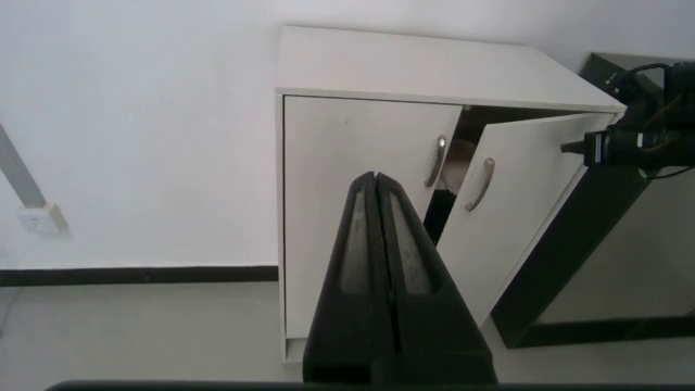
> What distance separates point (288, 210) from the camera?
1. 90.7cm
2. 57.3cm
2.
> Which is at a greater distance from the camera, point (539, 267) or point (599, 38)?
1. point (599, 38)
2. point (539, 267)
2.
> How far away from the viewer does point (277, 109) sit?
1. 44.9cm
2. 77.3cm
3. 133.0cm
1.
> I want to know how far point (223, 218) is from the camera.
1. 97.9cm
2. 46.0cm
1.
> How far into the scene is point (666, 365), counting from the camera?
1. 297.3cm
2. 482.0cm
3. 113.1cm
4. 183.4cm
3.
